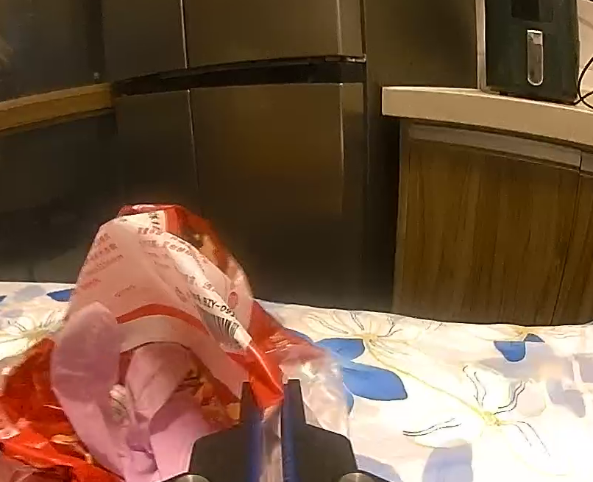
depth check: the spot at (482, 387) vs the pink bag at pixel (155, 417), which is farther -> The spot at (482, 387).
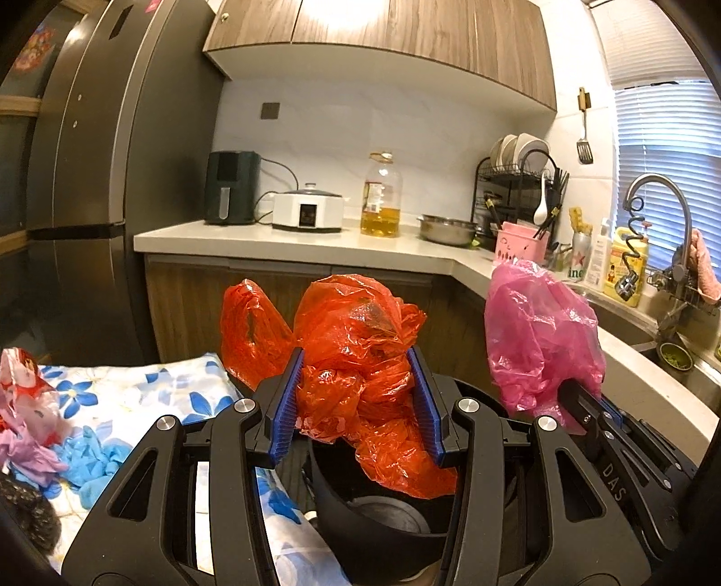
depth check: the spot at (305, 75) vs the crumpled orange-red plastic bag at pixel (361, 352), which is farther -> The spot at (305, 75).
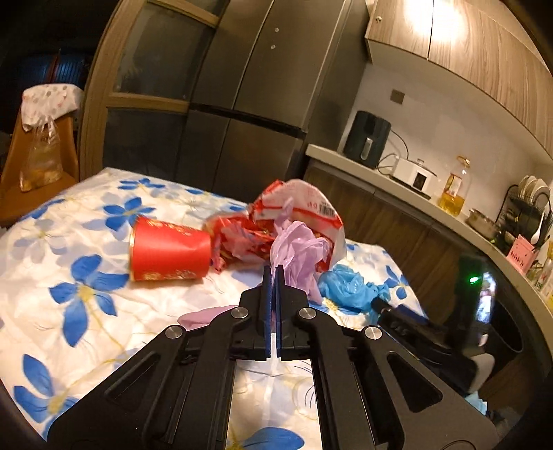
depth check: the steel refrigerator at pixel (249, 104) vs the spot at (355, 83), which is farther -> The spot at (355, 83).
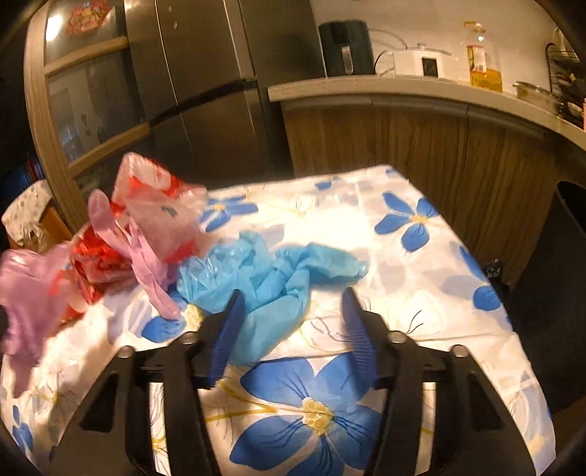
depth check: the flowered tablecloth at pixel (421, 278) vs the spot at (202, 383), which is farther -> The flowered tablecloth at pixel (421, 278).
